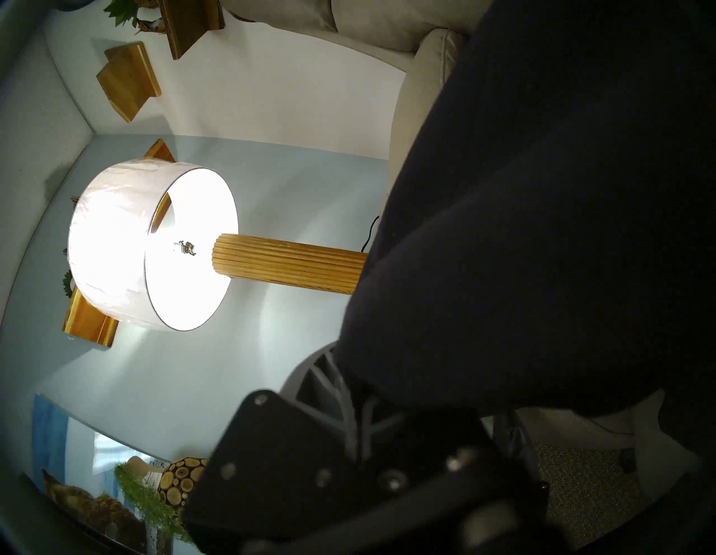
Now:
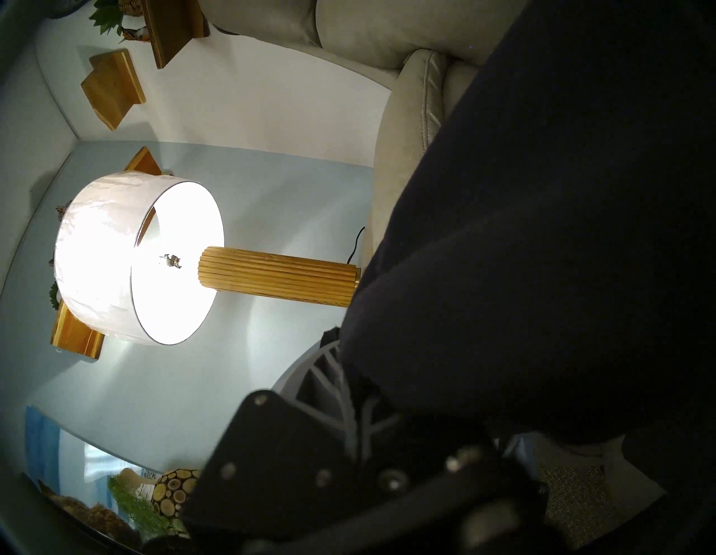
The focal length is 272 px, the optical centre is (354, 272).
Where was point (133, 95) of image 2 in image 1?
[148, 88]
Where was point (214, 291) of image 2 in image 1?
[228, 278]
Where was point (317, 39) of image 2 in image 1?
[332, 22]
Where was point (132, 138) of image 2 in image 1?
[147, 131]
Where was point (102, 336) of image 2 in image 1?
[116, 322]
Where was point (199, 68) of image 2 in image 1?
[214, 59]
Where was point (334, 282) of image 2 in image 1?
[348, 270]
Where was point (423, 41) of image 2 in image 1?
[440, 20]
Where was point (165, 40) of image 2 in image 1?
[181, 31]
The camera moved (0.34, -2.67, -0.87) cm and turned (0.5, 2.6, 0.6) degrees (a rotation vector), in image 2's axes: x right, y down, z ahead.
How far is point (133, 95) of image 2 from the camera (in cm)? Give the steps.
Same point in image 1: (148, 88)
Lens distortion: too large to triangulate
Estimated depth ≈ 104.5 cm
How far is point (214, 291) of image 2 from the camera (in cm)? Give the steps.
Same point in image 1: (228, 278)
Lens distortion: small
Corrected for the turn = (228, 278) rotated by (-0.5, -2.6, -0.6) degrees = (213, 282)
Disparity in y = 282 - 291 = -9 px, too small to triangulate
Estimated depth ≈ 91.7 cm
